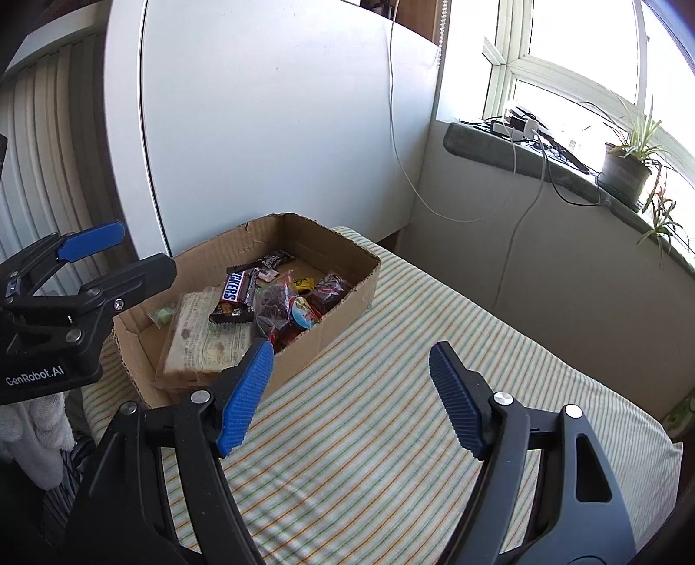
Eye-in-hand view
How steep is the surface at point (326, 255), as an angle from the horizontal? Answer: About 83°.
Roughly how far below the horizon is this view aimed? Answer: About 41°.
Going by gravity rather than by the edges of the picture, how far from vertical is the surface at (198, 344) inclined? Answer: About 85°.
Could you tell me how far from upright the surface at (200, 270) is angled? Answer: About 10°.
